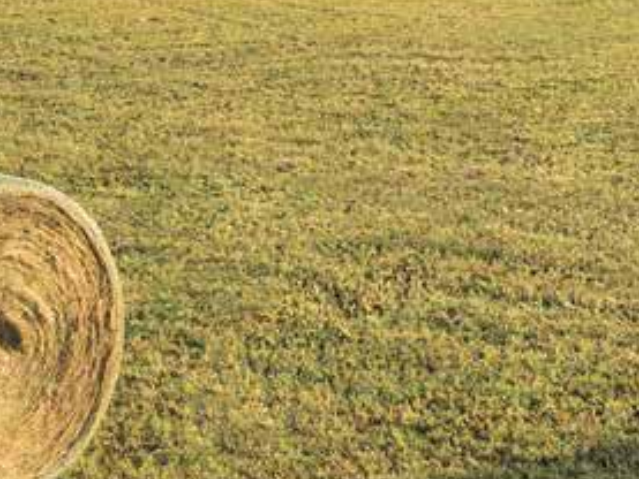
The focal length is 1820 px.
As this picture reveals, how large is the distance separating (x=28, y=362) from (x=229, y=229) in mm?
4809

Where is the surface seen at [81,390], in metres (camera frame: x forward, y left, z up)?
(9.18, 1.20, -0.76)

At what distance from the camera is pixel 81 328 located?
9.18 metres

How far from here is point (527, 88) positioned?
63.6ft

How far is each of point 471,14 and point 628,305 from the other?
13.1m

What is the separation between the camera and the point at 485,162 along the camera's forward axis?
16.0m

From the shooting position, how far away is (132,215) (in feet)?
45.7

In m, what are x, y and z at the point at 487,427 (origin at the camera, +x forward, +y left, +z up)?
(9.78, -0.89, -1.00)

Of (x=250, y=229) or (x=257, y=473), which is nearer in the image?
(x=257, y=473)

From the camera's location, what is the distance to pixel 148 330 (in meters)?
11.3

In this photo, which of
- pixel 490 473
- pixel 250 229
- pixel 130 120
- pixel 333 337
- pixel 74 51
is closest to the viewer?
pixel 490 473

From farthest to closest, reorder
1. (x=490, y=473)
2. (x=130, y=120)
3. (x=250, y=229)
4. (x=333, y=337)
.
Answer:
(x=130, y=120) → (x=250, y=229) → (x=333, y=337) → (x=490, y=473)

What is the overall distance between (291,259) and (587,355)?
2.73 metres

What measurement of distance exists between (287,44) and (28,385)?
13.4 meters

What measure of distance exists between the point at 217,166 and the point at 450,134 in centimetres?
262

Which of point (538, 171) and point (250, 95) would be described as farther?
point (250, 95)

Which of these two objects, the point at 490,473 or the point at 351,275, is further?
the point at 351,275

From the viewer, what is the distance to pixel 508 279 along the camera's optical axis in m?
12.5

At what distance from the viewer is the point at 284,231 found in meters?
13.6

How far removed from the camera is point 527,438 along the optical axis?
9.61 metres

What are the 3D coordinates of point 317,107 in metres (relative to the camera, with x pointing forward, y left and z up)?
(18.33, 0.02, 1.34)

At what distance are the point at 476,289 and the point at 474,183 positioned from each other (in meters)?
3.09

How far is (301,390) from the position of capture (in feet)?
33.9
